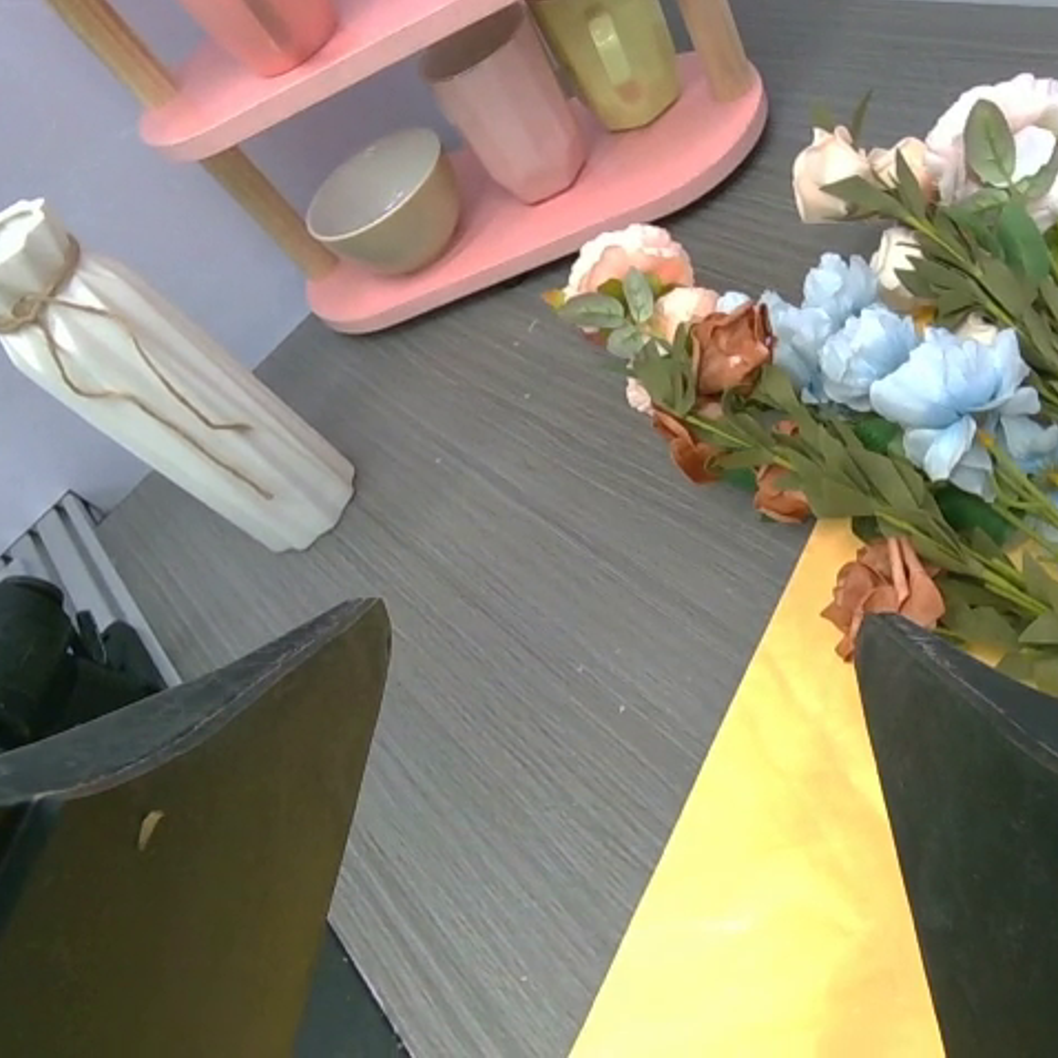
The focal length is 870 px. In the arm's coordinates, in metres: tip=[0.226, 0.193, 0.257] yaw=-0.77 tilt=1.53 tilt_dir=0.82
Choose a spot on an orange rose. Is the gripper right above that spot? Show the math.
Orange rose: pixel (888, 581)
Where the gripper would land: (876, 925)
Error right in the image ≈ 0.034 m
Error up in the image ≈ 0.111 m
Image right, in the arm's axes = (cos(yaw), sin(yaw)) = (cos(-0.77), sin(-0.77)) = (0.718, -0.696)
Image up, in the arm's axes = (-sin(yaw), cos(yaw)) = (0.696, 0.718)
Move = error right × image right + error up × image up = 0.034 × (0.718, -0.696) + 0.111 × (0.696, 0.718) = (0.102, 0.056) m
New position = tip + move = (0.226, 0.193) + (0.102, 0.056) = (0.328, 0.249) m
Distance to move = √(0.102² + 0.056²) = 0.116 m
Lined up (within 0.02 m)? 0.116 ≥ 0.02, so no
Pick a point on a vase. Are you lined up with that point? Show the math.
Vase: pixel (83, 326)
Where the gripper would land: (876, 925)
Error right in the image ≈ -0.316 m
Error up in the image ≈ 0.266 m
Image right, in the arm's axes = (cos(yaw), sin(yaw)) = (cos(-0.77), sin(-0.77)) = (0.718, -0.696)
Image up, in the arm's axes = (-sin(yaw), cos(yaw)) = (0.696, 0.718)
Move = error right × image right + error up × image up = -0.316 × (0.718, -0.696) + 0.266 × (0.696, 0.718) = (-0.042, 0.411) m
New position = tip + move = (0.226, 0.193) + (-0.042, 0.411) = (0.184, 0.604) m
Distance to move = √((-0.042)² + 0.411²) = 0.413 m
Lined up (within 0.02 m)? 0.413 ≥ 0.02, so no
